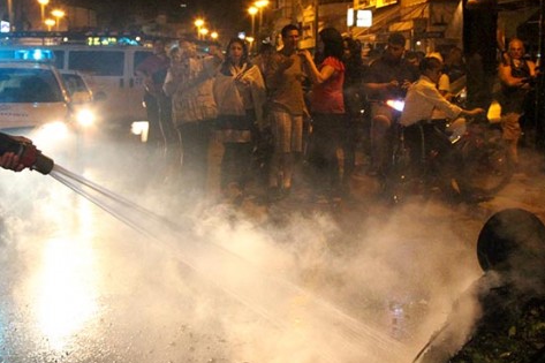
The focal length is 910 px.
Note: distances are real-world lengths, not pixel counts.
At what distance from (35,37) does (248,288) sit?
14319 mm

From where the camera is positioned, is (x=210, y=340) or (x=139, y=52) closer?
(x=210, y=340)

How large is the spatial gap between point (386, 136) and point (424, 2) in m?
24.7

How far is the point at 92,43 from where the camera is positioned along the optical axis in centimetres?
2100

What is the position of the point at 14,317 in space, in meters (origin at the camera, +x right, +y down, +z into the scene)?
(-1.71, 0.90, 6.07)

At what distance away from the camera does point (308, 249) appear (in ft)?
26.8

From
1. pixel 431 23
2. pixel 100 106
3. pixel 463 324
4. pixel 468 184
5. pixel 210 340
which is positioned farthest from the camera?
pixel 431 23

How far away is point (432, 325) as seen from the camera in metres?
5.66

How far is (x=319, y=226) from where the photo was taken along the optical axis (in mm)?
9259

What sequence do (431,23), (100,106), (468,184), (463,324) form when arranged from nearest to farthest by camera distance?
1. (463,324)
2. (468,184)
3. (100,106)
4. (431,23)

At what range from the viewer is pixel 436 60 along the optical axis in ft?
37.9

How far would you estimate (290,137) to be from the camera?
38.9 ft

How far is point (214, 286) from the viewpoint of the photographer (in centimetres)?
696

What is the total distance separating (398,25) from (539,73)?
2679cm

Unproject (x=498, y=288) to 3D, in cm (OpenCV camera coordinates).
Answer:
(102, 48, 412)

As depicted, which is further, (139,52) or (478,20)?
(139,52)

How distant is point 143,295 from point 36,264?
58.0 inches

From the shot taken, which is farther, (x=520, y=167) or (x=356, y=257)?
(x=520, y=167)

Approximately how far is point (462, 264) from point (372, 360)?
291cm

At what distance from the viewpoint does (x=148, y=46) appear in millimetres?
20392

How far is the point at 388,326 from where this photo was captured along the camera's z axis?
19.2 feet

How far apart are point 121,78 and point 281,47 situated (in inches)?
327

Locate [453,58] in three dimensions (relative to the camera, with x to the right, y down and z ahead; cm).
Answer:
(287, -195, 1443)
